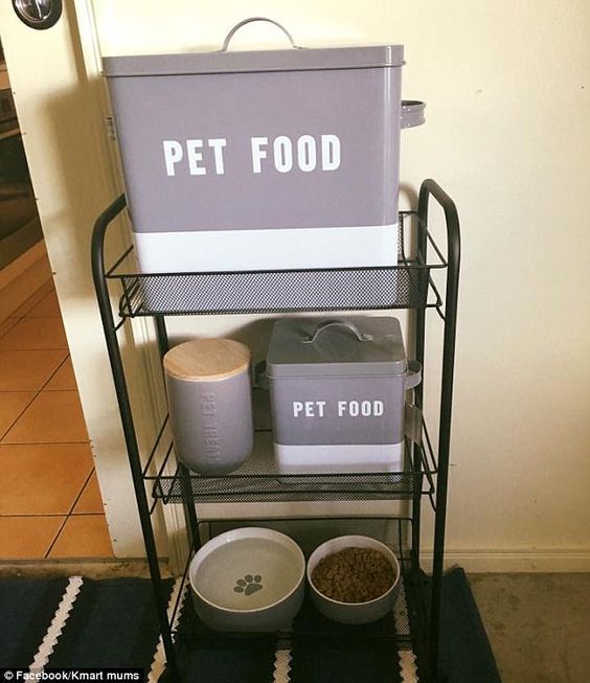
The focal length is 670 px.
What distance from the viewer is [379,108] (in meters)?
0.83

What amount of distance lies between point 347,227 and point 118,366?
39 centimetres

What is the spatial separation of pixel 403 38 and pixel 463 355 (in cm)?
58

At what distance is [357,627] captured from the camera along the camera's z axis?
1.32 metres

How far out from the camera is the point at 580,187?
45.2 inches

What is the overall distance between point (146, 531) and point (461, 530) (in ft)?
2.38

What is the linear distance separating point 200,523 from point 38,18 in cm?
103

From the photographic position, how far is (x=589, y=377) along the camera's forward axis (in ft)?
4.28

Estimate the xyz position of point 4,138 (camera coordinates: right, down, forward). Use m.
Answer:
(-1.16, -0.81, 2.66)

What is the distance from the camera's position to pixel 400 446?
1.07 metres

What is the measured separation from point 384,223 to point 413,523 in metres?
0.76

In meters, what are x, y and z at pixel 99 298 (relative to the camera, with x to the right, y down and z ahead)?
(-0.27, -0.06, 0.92)

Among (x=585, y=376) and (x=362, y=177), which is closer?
(x=362, y=177)

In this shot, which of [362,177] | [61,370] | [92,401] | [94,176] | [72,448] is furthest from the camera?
[61,370]

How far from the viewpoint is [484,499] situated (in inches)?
56.5

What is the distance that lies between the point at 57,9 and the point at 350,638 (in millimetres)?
1230

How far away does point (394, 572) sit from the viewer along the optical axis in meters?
1.32

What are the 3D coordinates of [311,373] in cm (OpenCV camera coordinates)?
(2, 5, 103)

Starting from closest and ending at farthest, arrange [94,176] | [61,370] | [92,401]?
[94,176] < [92,401] < [61,370]

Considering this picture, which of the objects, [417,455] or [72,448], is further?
[72,448]

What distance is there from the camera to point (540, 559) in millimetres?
1484

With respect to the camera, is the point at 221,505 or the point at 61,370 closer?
the point at 221,505

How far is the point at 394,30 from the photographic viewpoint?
1.05 m
